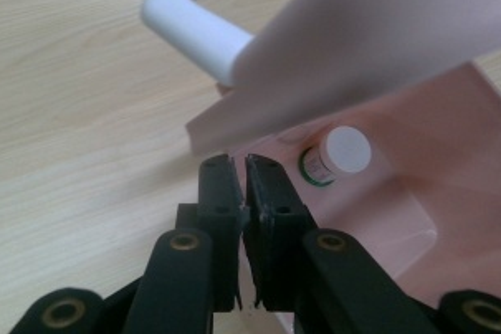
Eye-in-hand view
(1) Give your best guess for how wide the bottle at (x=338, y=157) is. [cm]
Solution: I'd estimate 3.5 cm.
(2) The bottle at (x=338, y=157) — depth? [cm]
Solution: The bottle at (x=338, y=157) sits about 28.9 cm away.
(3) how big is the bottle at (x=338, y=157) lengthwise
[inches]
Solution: About 2.5 in.
